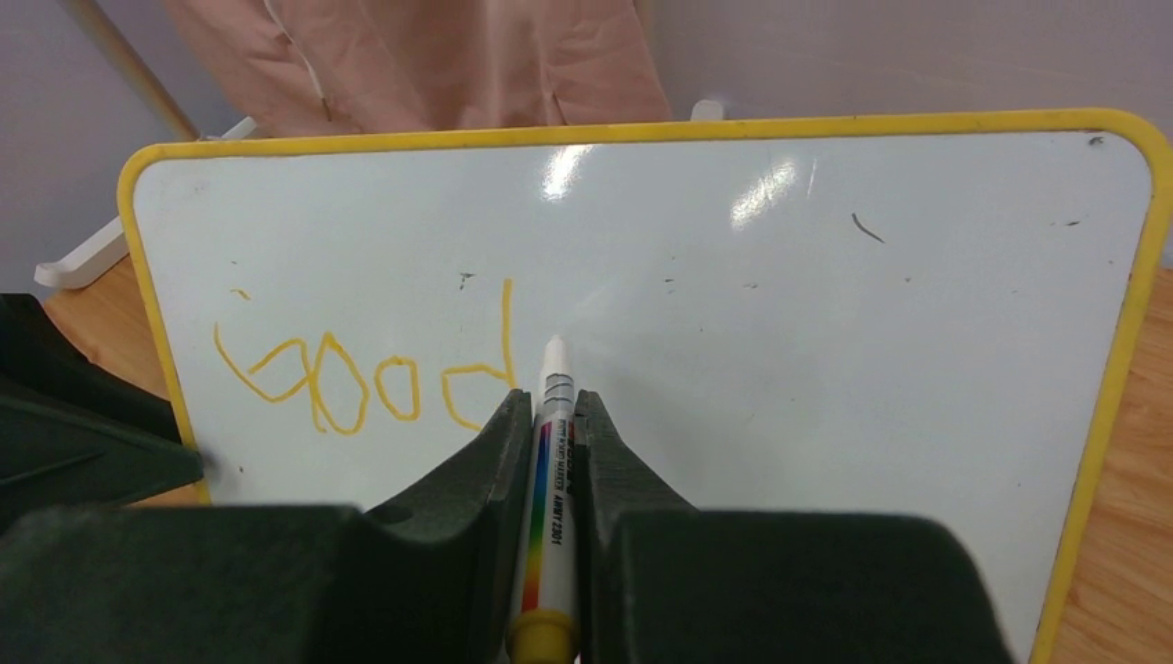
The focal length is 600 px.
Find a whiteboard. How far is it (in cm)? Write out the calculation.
Position in the image: (833, 300)
Endpoints: (122, 210), (1114, 403)
Apparent size = √((1114 − 122)² + (403 − 210)²) = 1011 px
True size ≈ 34.5 cm
Distance = focal length × true size / apparent size = 600 × 34.5 / 1011 = 20.5 cm
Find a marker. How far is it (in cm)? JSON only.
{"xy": [544, 628], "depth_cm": 7.6}
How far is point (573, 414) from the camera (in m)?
0.13
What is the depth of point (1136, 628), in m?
0.29
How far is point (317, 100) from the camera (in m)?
0.43
